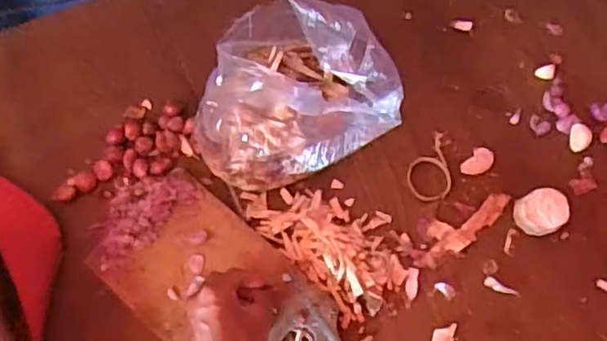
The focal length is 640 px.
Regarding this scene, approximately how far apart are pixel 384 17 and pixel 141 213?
0.347 metres

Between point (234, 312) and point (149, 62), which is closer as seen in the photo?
point (234, 312)

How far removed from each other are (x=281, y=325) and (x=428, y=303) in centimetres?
14.5

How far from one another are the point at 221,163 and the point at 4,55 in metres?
0.301

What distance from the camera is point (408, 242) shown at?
2.117 feet

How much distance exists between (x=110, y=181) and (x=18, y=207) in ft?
0.302

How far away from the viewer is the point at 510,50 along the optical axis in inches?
28.09

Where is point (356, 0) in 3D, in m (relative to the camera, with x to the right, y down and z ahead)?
(0.061, -0.197, 0.738)

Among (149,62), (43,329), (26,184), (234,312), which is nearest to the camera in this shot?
(234,312)

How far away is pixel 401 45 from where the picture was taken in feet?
2.340

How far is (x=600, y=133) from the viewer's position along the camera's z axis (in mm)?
676

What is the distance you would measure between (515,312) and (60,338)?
17.15 inches

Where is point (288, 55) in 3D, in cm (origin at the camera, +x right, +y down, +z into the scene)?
(-1.6, -11.9, 66.1)

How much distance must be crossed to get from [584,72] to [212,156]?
411 mm

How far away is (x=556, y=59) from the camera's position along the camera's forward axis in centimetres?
70.4

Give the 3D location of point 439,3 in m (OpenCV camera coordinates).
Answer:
(0.157, -0.192, 0.737)

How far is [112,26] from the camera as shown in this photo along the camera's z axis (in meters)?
0.747

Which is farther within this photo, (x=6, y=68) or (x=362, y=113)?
(x=6, y=68)

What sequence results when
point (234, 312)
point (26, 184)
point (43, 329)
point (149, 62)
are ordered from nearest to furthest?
point (234, 312), point (43, 329), point (26, 184), point (149, 62)

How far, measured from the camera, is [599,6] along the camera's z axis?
722 mm

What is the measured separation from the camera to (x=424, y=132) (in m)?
0.680

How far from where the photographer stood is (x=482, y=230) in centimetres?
64.8

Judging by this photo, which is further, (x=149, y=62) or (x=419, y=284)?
(x=149, y=62)
